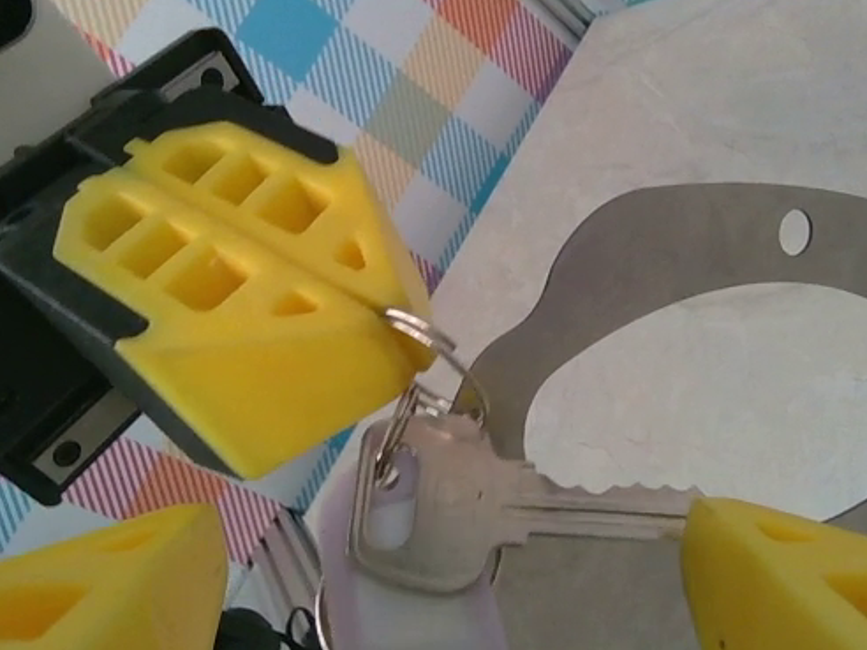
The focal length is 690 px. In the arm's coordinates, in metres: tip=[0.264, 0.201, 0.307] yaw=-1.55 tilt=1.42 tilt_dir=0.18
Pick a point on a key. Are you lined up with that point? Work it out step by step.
Key: pixel (444, 529)
Where the gripper would land if it went straight down: (462, 542)
Offset right in the picture ≈ -0.003 m
Offset up in the picture ≈ 0.003 m
Picture right, in the arm's axes = (cos(yaw), sin(yaw)) = (cos(-1.55), sin(-1.55)) = (0.021, -1.000)
Picture up, in the arm's axes = (-sin(yaw), cos(yaw)) = (1.000, 0.021)
Move = offset right * picture right + offset up * picture up = -0.003 * (0.021, -1.000) + 0.003 * (1.000, 0.021) = (0.003, 0.003) m
Target = tip + move = (0.264, 0.201) + (0.003, 0.003) = (0.267, 0.204) m
Distance to move = sqrt(0.003^2 + 0.003^2) = 0.004 m
Lined up (within 0.02 m)? 0.004 < 0.02, so yes
